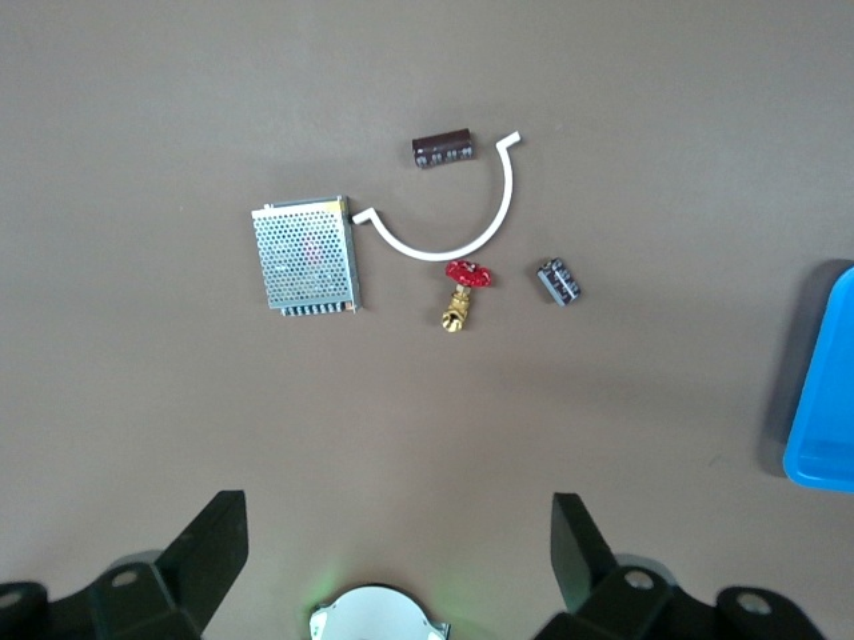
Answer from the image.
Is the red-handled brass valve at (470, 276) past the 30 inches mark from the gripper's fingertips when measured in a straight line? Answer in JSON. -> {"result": false}
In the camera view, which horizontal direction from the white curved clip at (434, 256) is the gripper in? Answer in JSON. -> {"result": "left"}
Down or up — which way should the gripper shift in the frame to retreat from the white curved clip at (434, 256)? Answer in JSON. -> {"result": "down"}
